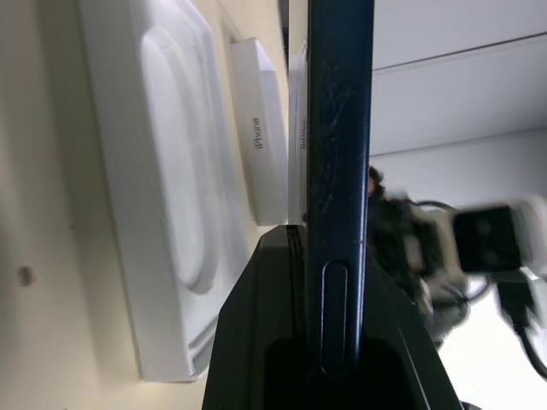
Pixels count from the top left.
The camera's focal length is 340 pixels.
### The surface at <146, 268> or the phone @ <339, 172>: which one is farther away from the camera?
The surface at <146, 268>, it's more distant.

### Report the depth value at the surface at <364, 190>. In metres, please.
The depth is 0.058 m.

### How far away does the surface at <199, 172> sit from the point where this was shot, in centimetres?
It's roughly 21.2 cm from the lens.

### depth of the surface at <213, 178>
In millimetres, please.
226 mm, roughly.

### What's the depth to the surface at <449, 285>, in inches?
Roughly 8.4 in from the viewpoint.

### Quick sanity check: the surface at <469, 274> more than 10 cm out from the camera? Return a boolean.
True

